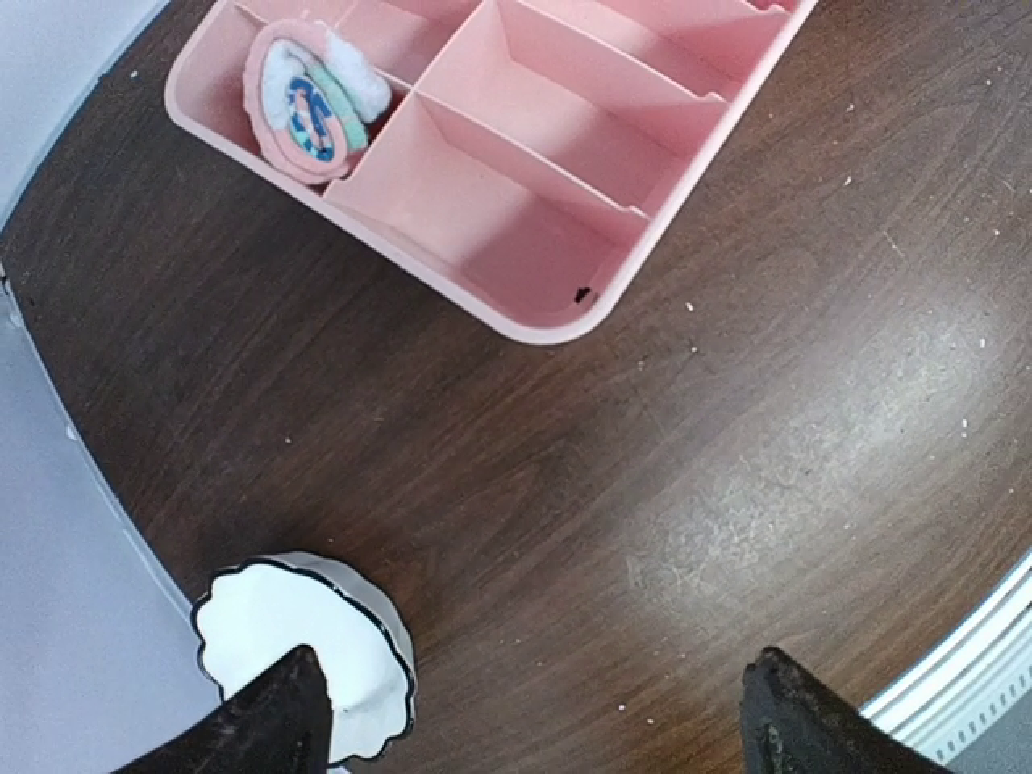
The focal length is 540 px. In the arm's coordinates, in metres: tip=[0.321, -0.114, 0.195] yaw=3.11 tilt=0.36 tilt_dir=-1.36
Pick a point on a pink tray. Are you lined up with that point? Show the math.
Pink tray: pixel (550, 133)
Going straight down, the gripper lands at: (568, 477)
Error right in the image ≈ -0.008 m
Error up in the image ≈ 0.181 m
Image right, in the arm's axes = (cos(yaw), sin(yaw)) = (cos(3.11), sin(3.11)) = (-1.000, 0.032)
Image up, in the arm's axes = (-sin(yaw), cos(yaw)) = (-0.032, -1.000)
Move = error right × image right + error up × image up = -0.008 × (-1.000, 0.032) + 0.181 × (-0.032, -1.000) = (0.002, -0.181) m
Goal = tip + move = (0.321, -0.114) + (0.002, -0.181) = (0.323, -0.295) m
Length of the move = √(0.002² + (-0.181)²) = 0.181 m
Lined up (within 0.02 m)? 0.181 ≥ 0.02, so no
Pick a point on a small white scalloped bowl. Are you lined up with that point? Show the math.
Small white scalloped bowl: pixel (266, 605)
Going straight down, the gripper lands at: (568, 477)
Error right in the image ≈ -0.172 m
Error up in the image ≈ -0.078 m
Image right, in the arm's axes = (cos(yaw), sin(yaw)) = (cos(3.11), sin(3.11)) = (-1.000, 0.032)
Image up, in the arm's axes = (-sin(yaw), cos(yaw)) = (-0.032, -1.000)
Move = error right × image right + error up × image up = -0.172 × (-1.000, 0.032) + (-0.078) × (-0.032, -1.000) = (0.174, 0.072) m
Goal = tip + move = (0.321, -0.114) + (0.174, 0.072) = (0.495, -0.042) m
Length of the move = √(0.174² + 0.072²) = 0.188 m
Lined up (within 0.02 m)? 0.188 ≥ 0.02, so no
